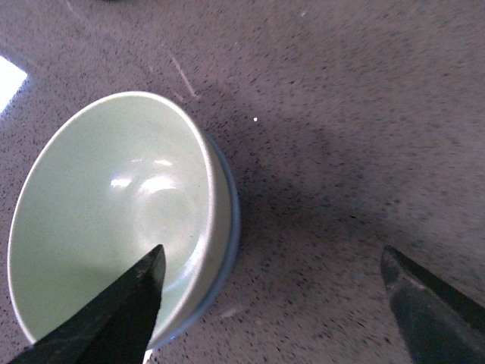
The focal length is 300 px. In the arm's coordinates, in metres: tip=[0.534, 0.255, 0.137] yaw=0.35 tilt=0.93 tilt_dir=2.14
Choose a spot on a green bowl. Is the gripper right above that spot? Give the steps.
Green bowl: at (129, 180)
Where the gripper would land: (297, 276)
Gap right in the image: about -0.113 m
Gap up in the image: about 0.066 m
Image right, in the arm's axes = (cos(yaw), sin(yaw)) = (cos(0.35), sin(0.35)) = (0.939, 0.343)
Image up, in the arm's axes = (-sin(yaw), cos(yaw)) = (-0.343, 0.939)
Move = gap right * image right + gap up * image up = -0.113 * (0.939, 0.343) + 0.066 * (-0.343, 0.939) = (-0.129, 0.023) m
New position = tip + move = (0.534, 0.255) + (-0.129, 0.023) = (0.405, 0.278) m
Length of the move = sqrt((-0.129)^2 + 0.023^2) = 0.131 m
Lined up (within 0.02 m)? 0.131 >= 0.02, so no
